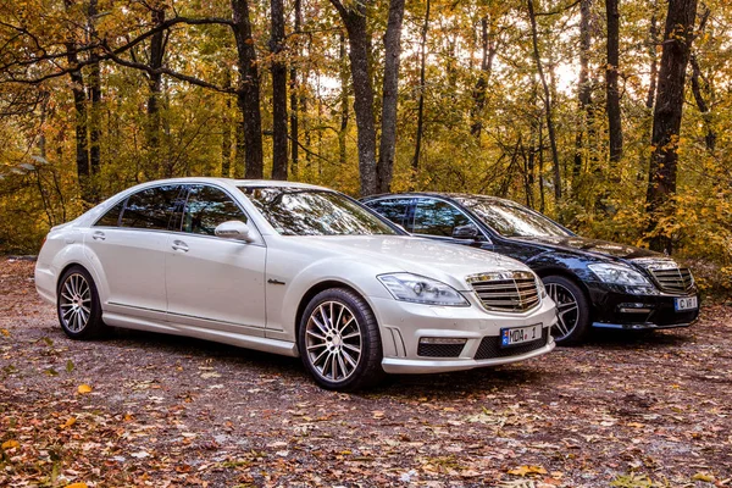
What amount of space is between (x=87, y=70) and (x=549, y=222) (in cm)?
1580

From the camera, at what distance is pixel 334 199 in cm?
702

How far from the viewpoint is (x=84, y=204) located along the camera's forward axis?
709 inches

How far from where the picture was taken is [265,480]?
11.8ft

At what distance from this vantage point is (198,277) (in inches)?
248

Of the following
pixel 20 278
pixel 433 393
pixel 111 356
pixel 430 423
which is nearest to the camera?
pixel 430 423

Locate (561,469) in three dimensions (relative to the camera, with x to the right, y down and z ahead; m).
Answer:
(1.03, 1.19, 3.77)

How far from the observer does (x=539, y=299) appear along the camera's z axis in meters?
5.95

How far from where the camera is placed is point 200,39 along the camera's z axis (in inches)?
934

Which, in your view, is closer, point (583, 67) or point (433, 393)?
point (433, 393)

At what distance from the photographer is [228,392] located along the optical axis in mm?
5418

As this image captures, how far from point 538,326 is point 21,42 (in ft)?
40.4

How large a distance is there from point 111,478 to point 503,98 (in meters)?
15.5

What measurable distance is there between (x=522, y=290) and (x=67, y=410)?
346cm

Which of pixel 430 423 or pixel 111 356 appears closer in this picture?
pixel 430 423

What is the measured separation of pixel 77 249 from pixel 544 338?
4.78 m

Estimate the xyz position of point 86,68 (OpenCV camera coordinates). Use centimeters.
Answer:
(-797, -498, 2036)

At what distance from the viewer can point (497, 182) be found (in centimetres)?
1764

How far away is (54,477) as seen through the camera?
9.67 ft

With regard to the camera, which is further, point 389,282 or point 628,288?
point 628,288

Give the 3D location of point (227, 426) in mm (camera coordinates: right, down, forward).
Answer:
(-877, 1155, 4531)

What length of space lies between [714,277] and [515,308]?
7.40 m

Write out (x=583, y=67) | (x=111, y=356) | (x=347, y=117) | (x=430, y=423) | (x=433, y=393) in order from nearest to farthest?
(x=430, y=423) → (x=433, y=393) → (x=111, y=356) → (x=583, y=67) → (x=347, y=117)
